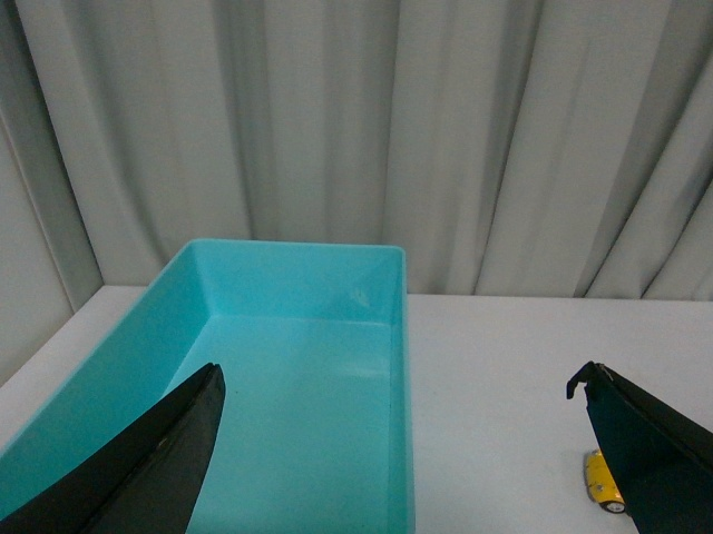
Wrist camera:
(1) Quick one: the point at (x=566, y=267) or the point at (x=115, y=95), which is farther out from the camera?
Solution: The point at (x=566, y=267) is further away.
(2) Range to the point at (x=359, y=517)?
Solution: I'd say 32.8 cm.
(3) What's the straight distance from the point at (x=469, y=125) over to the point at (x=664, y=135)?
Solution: It comes to 20.6 cm.
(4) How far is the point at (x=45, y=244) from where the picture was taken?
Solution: Approximately 48.7 cm.
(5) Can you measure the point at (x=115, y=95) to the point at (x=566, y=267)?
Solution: Somewhere around 55.2 cm.
